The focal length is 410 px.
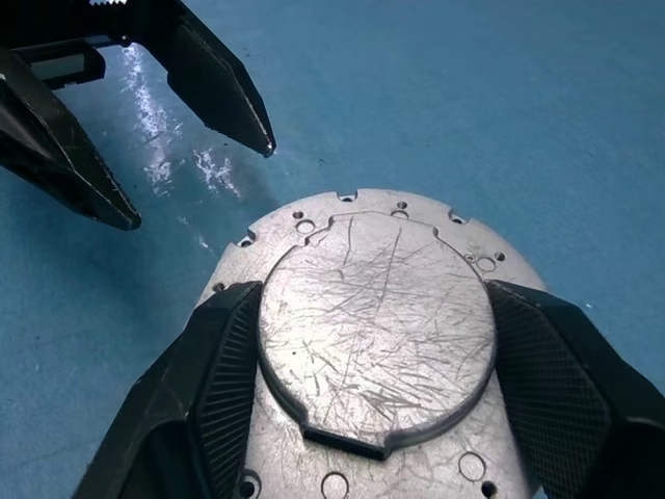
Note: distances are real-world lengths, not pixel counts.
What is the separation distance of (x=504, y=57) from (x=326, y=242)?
0.792 feet

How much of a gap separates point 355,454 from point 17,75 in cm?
11.1

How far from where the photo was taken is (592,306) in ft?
0.57

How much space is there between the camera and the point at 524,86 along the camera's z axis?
10.17 inches

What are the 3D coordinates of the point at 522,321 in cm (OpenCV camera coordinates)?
(4.0, 1.5, 8.4)

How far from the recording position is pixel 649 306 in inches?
6.96

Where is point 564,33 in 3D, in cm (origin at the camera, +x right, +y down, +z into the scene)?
(17.7, -16.1, 30.1)

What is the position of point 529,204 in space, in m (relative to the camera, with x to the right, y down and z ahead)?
(0.100, -0.023, 0.201)

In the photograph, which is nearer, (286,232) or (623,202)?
(286,232)

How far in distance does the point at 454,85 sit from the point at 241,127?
165 mm

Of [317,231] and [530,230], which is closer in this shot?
[317,231]

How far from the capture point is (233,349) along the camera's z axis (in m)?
0.08

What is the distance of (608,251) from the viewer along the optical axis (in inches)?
7.53

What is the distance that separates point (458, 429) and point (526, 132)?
203 millimetres

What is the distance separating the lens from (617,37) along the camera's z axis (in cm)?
30.6

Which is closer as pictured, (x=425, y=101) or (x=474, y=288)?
(x=474, y=288)

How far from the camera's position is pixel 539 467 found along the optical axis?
0.242 ft

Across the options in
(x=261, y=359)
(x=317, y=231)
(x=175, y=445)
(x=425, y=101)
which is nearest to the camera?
(x=175, y=445)

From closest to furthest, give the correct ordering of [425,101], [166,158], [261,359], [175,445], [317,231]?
1. [175,445]
2. [261,359]
3. [317,231]
4. [166,158]
5. [425,101]

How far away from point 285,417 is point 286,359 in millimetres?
12

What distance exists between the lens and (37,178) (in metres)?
0.10

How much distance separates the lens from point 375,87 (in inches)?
9.37

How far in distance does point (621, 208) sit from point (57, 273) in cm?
26.1
